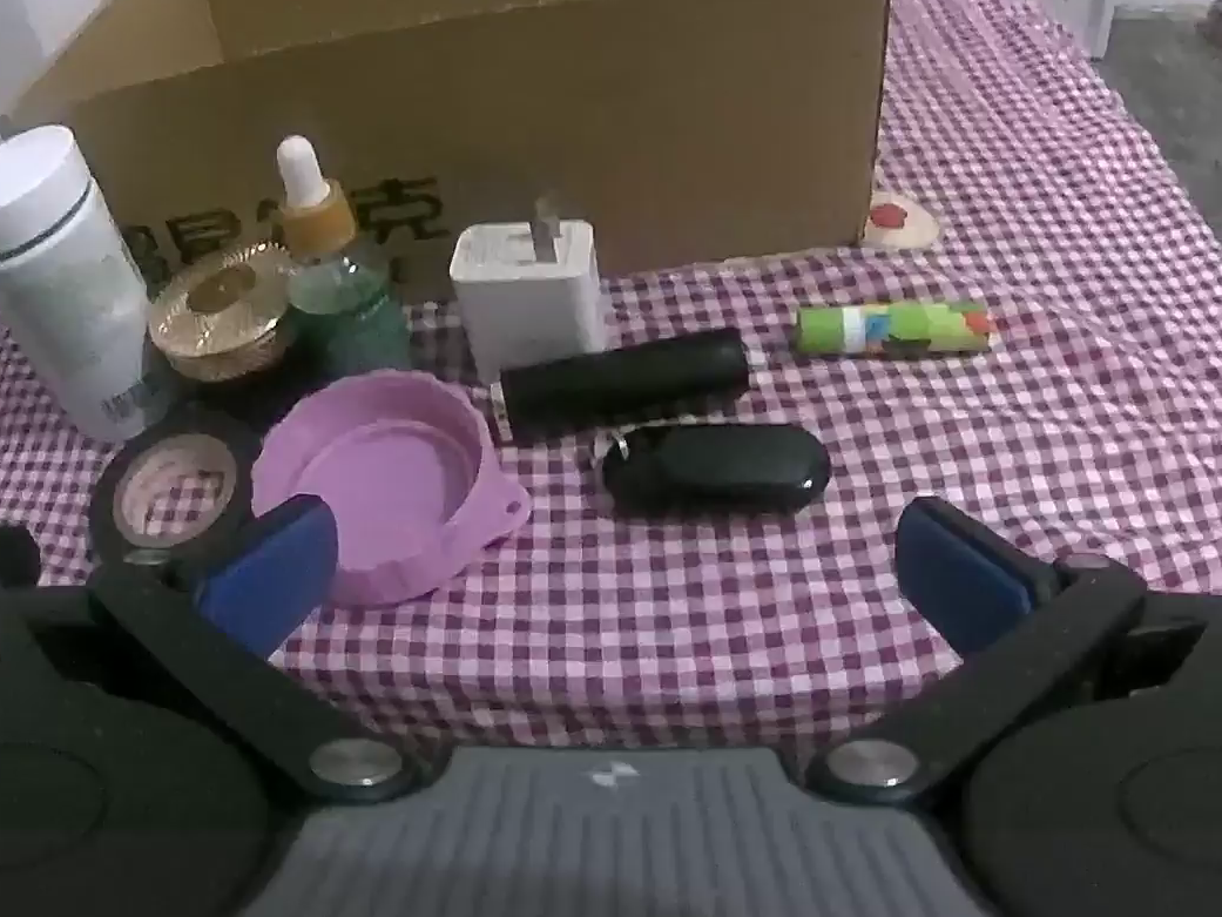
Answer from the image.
On the horizontal interval spanning the centers of the black key fob and the white bottle near (52,287), which end, right or left, is the black key fob at? Answer in JSON.
=> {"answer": "right"}
Sorting the black tape roll and the pink lid near (392,486) by pixel x in ascending order, which comes first, the pink lid near (392,486) or the black tape roll? Answer in JSON.
=> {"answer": "the black tape roll"}
If the left and right halves of the photo were swapped, would the gold lid near (222,310) end up in the left half? Answer in JSON.
=> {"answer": "no"}
If the wrist camera were rolled a full turn about its viewing axis before the shot, which side of the green dropper bottle near (333,275) would the white bottle near (52,287) appear on, left or right? Answer in JSON.
=> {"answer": "left"}
For a narrow frame that holds only half the photo, left or right, which half should go in so the green dropper bottle near (333,275) is excluded? Answer in JSON.
=> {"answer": "right"}
If I tell someone standing where the camera is to look left of the black tape roll to find the black key fob, is that correct advice? Answer in JSON.
=> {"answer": "no"}
